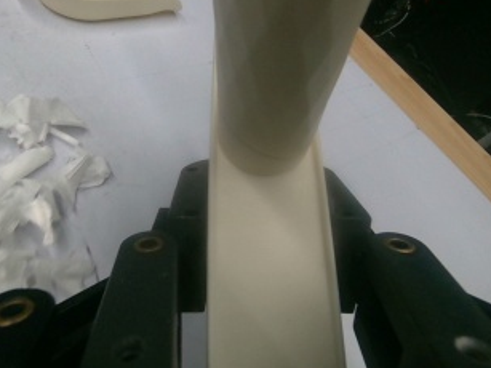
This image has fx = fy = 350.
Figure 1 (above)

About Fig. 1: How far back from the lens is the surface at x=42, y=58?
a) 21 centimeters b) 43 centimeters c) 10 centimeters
a)
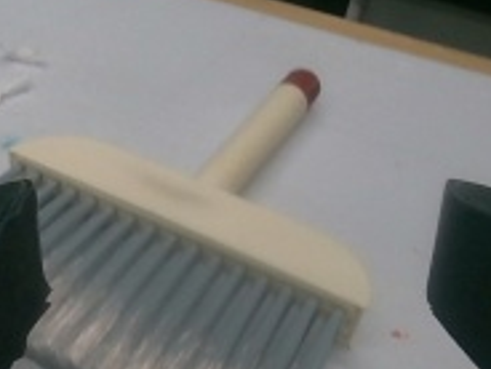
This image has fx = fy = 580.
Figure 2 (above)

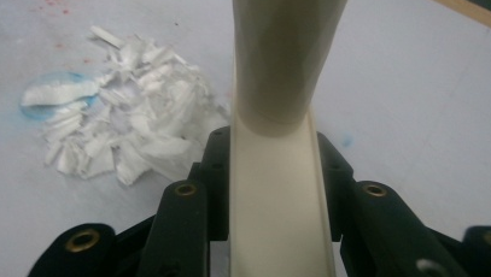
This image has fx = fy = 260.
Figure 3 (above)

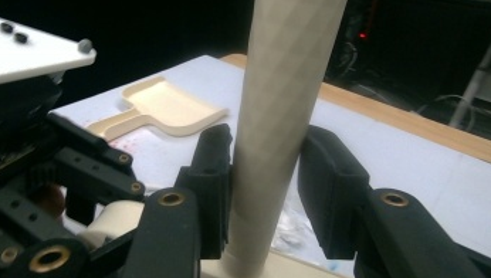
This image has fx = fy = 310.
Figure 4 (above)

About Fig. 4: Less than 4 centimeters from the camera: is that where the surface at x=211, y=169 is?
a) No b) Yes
a)
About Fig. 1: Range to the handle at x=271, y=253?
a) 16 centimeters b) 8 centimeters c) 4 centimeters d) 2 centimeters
b)
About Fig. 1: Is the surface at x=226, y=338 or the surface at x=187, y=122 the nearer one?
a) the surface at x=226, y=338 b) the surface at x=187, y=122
a)
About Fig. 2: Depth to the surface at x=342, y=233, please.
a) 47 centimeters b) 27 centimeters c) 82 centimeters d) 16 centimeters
b)
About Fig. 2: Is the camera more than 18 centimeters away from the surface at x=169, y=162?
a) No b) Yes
b)
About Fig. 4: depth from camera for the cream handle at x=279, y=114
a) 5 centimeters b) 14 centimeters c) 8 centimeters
c)
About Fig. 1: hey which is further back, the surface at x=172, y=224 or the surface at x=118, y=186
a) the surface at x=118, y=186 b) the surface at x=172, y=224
a)
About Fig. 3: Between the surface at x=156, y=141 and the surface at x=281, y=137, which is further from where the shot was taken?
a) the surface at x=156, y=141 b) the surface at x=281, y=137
a)
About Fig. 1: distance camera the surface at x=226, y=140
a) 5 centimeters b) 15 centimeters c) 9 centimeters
c)
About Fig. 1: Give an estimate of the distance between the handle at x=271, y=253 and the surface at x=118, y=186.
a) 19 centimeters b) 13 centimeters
b)
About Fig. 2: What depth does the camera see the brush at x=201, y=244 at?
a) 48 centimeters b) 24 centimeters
b)
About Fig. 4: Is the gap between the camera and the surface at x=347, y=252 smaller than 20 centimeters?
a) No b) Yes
b)
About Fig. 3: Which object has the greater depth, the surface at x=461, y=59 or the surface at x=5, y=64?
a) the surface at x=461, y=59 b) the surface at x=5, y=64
a)
